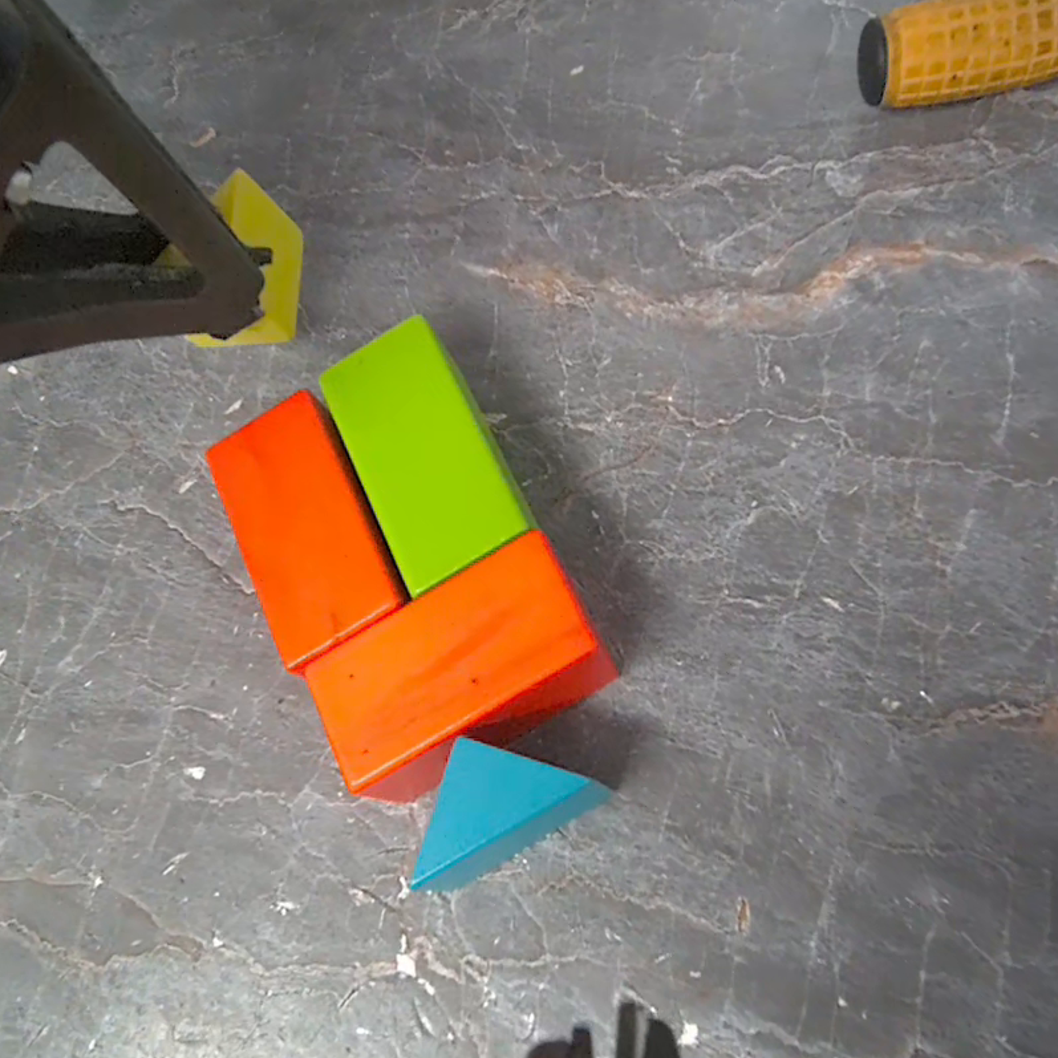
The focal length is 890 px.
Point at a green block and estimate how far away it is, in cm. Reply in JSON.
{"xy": [426, 457], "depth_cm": 20.4}
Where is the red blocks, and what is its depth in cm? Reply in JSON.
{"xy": [307, 525], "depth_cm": 20.5}
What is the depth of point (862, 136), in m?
0.238
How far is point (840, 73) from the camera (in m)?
0.245
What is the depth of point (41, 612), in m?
0.250
